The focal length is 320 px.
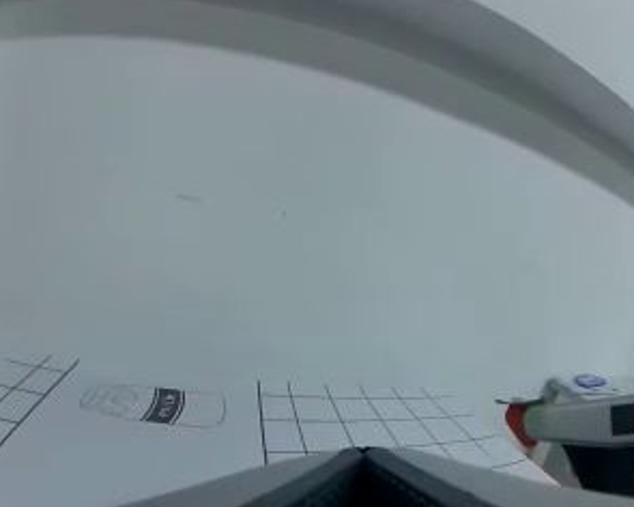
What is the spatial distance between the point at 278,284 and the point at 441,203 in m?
0.374

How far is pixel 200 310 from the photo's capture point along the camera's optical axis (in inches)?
24.06

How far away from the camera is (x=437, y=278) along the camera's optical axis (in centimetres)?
66.3

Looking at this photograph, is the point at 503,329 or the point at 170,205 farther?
the point at 503,329

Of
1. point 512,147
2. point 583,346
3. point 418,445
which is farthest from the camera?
point 583,346

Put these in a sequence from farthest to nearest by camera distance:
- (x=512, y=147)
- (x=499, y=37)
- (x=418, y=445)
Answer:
1. (x=512, y=147)
2. (x=499, y=37)
3. (x=418, y=445)

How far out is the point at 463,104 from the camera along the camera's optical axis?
0.633m

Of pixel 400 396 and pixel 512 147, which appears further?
pixel 512 147

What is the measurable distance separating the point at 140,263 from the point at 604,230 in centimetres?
116.0

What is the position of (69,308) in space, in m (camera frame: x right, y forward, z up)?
(-0.497, 0.579, -0.094)

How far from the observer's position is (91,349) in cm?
59.0

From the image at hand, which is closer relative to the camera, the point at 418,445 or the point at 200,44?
the point at 418,445

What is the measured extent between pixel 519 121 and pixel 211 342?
833 mm

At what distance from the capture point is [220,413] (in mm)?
413

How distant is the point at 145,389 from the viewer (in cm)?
43.6

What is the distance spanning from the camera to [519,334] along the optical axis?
71.2 cm

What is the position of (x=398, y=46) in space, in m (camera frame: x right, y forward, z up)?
(0.153, 0.606, 0.431)

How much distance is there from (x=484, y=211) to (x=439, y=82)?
296 millimetres

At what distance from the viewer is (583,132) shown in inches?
26.76

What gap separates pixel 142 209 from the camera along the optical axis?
58.3 cm

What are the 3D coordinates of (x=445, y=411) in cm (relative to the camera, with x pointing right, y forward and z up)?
(22.6, 50.4, -28.2)

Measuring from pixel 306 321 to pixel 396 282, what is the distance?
0.202m

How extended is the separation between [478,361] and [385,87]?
2.172 feet
